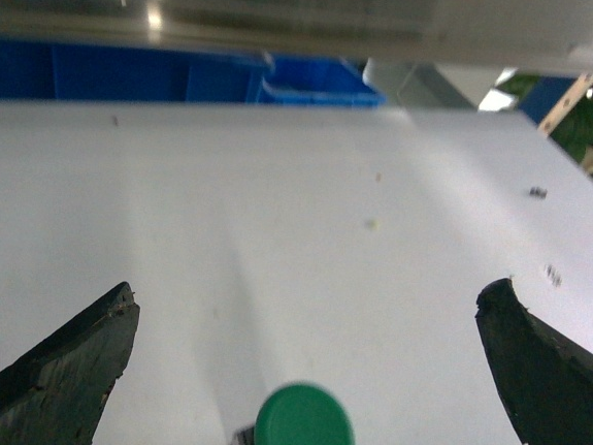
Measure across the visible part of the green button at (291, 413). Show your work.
Physical span ~ 3.6 cm
Edge pixels: (259, 413), (346, 413)
Span in pixels = 346 - 259 = 87 px
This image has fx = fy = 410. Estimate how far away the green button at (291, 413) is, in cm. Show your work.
Distance = focal length * physical span / span in pixels = 410 * 3.6 / 87 = 17.0 cm
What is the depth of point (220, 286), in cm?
28.4
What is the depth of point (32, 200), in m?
0.30
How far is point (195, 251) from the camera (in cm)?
30.0
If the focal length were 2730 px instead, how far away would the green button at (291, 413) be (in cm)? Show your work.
Distance = focal length * physical span / span in pixels = 2730 * 3.6 / 87 = 113.0 cm
